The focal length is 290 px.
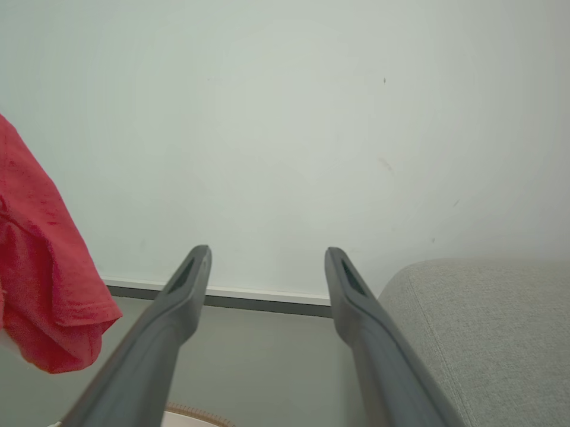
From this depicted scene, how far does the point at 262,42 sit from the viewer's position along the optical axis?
1.831ft

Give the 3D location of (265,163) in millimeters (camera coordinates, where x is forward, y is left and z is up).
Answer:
(648, 45, 111)

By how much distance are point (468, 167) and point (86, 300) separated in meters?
0.682

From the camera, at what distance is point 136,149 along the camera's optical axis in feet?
2.189

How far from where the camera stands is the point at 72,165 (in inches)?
27.57

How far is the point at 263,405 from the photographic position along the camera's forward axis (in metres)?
0.559

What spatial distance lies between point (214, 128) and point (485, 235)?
2.119 ft

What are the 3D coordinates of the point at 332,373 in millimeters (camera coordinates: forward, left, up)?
(625, -101, -341)

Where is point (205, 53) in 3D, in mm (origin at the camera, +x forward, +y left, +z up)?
(574, 161, 323)

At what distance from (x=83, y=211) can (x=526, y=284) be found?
0.927 meters

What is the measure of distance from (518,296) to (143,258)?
0.798m

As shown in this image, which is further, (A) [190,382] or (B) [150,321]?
(A) [190,382]

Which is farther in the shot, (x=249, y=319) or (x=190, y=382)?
(x=249, y=319)

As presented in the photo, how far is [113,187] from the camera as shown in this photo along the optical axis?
71.2 cm

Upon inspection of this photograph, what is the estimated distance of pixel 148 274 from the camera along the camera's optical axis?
811 millimetres

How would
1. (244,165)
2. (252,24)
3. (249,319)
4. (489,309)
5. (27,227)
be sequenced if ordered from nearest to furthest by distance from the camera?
(27,227) < (489,309) < (252,24) < (244,165) < (249,319)

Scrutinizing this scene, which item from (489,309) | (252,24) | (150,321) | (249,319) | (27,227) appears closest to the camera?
(150,321)

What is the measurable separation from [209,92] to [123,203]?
0.367 meters

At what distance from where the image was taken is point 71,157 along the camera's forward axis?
0.693 meters

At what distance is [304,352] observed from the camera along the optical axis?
0.675 metres

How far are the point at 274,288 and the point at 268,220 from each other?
200 mm

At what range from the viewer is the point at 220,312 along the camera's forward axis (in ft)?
2.626

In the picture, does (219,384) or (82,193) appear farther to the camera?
(82,193)
